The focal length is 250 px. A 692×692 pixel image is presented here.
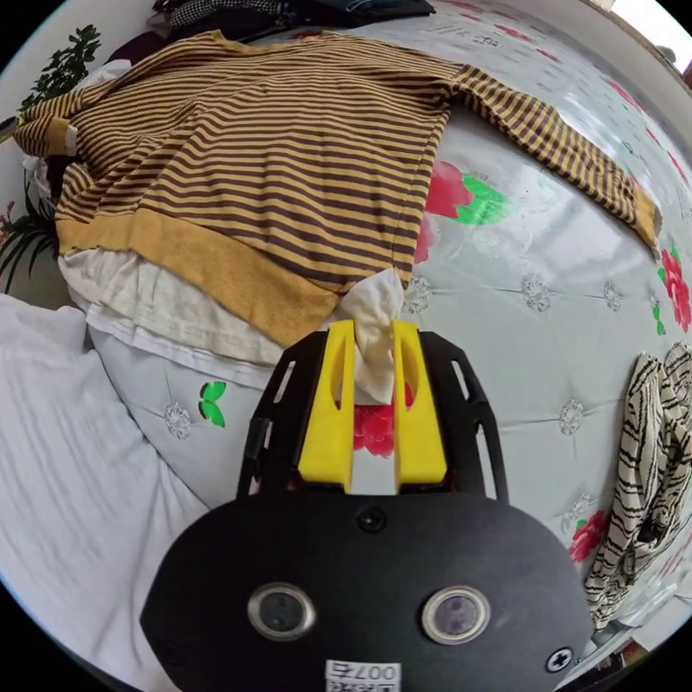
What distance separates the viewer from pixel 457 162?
0.261 metres

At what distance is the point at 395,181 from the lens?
253 millimetres

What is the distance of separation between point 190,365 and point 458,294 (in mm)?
317

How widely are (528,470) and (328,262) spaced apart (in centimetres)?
33.0

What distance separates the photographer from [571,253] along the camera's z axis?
0.236m

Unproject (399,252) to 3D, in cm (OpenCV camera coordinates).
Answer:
(5.5, -9.7, 24.2)

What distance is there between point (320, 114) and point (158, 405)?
467 millimetres

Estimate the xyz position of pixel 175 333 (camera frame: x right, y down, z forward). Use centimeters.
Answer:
(-21.0, -1.3, 26.3)

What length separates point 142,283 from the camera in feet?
0.870

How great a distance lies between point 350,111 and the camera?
0.270 m

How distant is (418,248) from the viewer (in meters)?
0.253

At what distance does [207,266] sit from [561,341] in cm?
43.8

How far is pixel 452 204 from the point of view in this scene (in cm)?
25.5

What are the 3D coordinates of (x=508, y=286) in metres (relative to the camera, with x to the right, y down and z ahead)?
(0.188, -0.067, 0.241)

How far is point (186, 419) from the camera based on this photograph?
10.27 inches

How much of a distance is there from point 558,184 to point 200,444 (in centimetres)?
63.5

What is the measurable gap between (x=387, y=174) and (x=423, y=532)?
32.8cm

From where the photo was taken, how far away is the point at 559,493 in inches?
8.52
